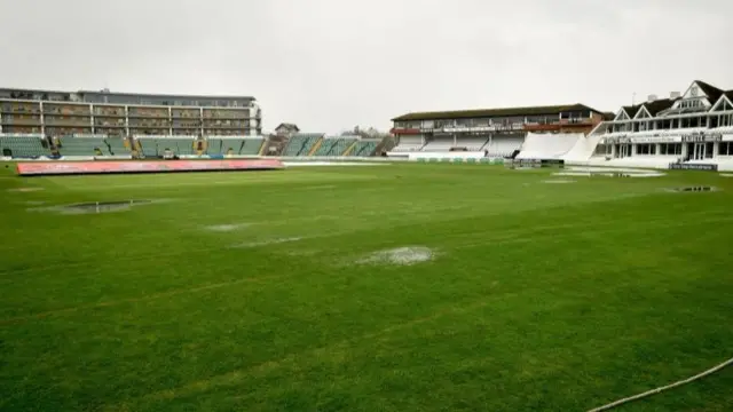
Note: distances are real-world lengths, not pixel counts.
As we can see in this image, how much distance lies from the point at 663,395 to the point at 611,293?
3.48 meters

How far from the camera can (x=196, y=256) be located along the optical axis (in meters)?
10.9

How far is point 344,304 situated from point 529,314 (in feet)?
8.74

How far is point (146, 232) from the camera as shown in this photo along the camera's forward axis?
13.9 meters

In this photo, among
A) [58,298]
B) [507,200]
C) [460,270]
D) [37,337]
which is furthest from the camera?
[507,200]

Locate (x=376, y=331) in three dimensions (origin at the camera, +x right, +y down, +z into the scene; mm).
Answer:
(125, 1607, 6363)

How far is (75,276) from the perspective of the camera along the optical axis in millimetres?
9219

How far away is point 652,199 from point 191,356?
73.1 ft

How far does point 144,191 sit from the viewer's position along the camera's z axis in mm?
27203

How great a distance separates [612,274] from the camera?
30.1ft

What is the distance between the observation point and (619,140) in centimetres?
7319

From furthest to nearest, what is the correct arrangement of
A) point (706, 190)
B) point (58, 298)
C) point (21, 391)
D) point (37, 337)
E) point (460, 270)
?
point (706, 190) → point (460, 270) → point (58, 298) → point (37, 337) → point (21, 391)

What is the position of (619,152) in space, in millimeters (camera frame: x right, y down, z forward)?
(38338, -8085, 75375)

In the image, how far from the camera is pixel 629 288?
8.21 m

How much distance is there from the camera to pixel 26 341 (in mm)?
6043

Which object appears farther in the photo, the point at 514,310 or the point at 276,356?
the point at 514,310

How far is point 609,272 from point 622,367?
4.43m

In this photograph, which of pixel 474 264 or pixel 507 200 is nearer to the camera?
pixel 474 264

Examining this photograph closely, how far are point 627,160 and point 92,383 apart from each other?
74053 mm

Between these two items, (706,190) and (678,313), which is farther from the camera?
(706,190)

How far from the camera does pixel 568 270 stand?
9422 millimetres

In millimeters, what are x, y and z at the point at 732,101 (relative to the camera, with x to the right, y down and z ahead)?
(43252, -12387, 58688)

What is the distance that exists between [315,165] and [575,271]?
6207 centimetres
